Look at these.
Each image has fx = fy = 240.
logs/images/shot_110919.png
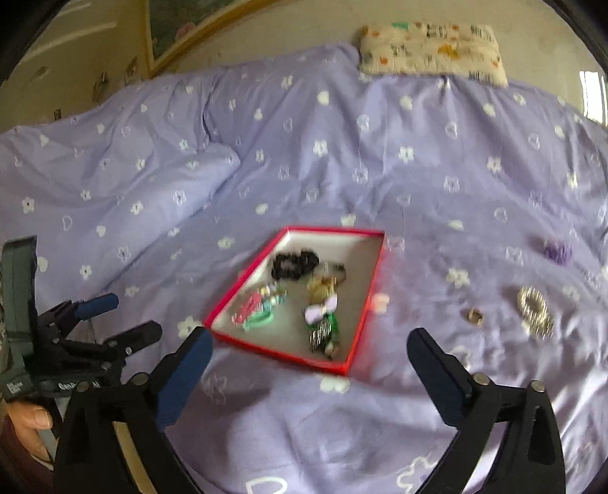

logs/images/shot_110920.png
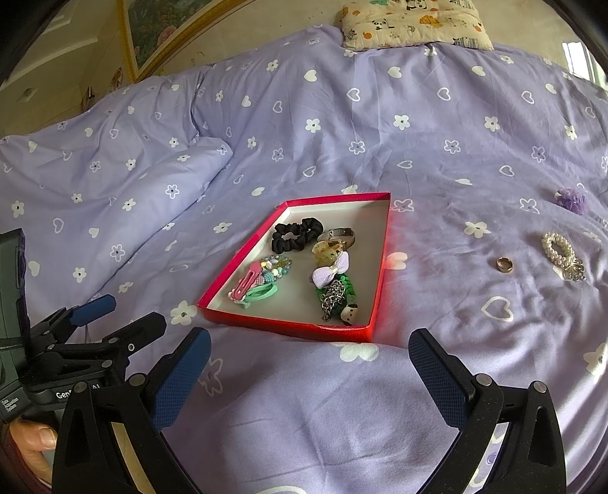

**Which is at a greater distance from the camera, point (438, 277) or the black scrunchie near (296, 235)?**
black scrunchie near (296, 235)

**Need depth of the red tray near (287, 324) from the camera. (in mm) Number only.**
211

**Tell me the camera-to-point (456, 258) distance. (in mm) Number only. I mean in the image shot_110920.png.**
248

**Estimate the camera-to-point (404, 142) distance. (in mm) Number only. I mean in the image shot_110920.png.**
515

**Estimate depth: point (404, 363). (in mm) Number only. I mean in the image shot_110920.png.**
147

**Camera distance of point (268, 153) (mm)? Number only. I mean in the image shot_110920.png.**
689

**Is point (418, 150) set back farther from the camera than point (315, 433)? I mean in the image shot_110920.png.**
Yes

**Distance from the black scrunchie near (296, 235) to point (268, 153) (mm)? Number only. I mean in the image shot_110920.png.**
413

